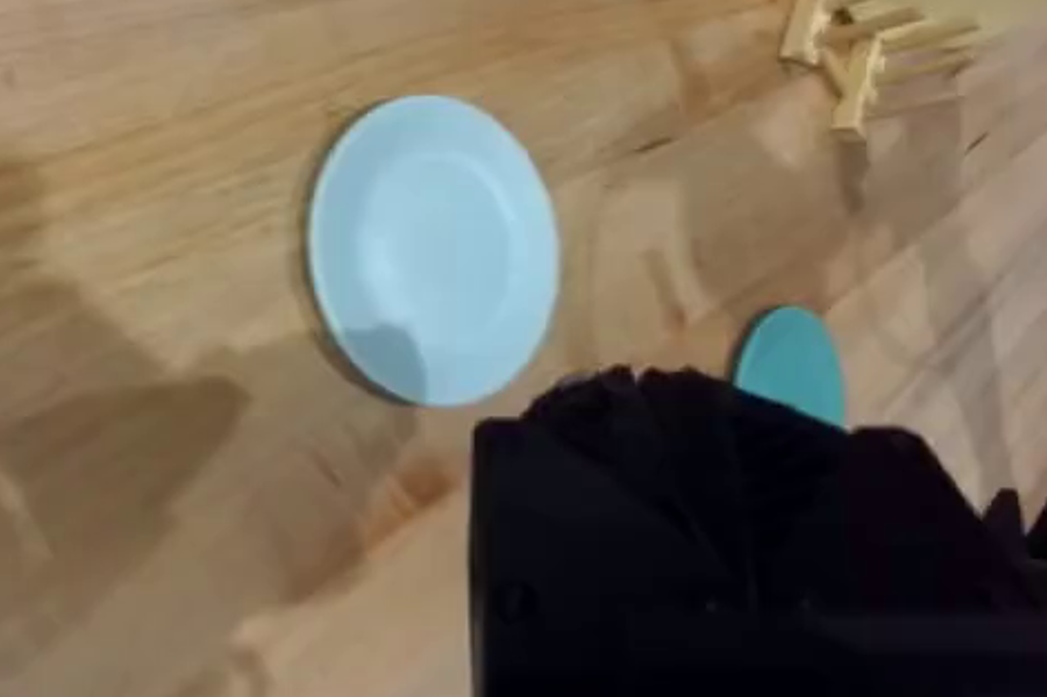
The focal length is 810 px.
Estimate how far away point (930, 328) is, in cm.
58.2
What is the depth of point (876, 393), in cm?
53.2
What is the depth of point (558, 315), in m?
0.348
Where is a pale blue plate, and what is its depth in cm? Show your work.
Location: (435, 248)
Edges: (433, 96), (433, 404)
Span in pixels = 404 - 96 = 308 px
True span ≈ 11.3 cm
Depth = focal length × true span / span in pixels = 810 × 11.3 / 308 = 29.7 cm
